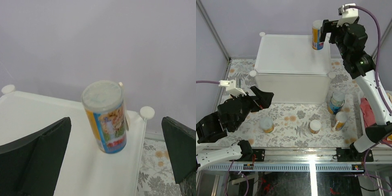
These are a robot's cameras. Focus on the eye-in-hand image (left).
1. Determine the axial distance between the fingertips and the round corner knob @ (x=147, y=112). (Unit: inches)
Close to 5.6in.
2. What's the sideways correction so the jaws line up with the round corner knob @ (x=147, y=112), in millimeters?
Around 73mm right.
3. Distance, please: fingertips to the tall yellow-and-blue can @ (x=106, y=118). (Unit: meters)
About 0.094m straight-line.
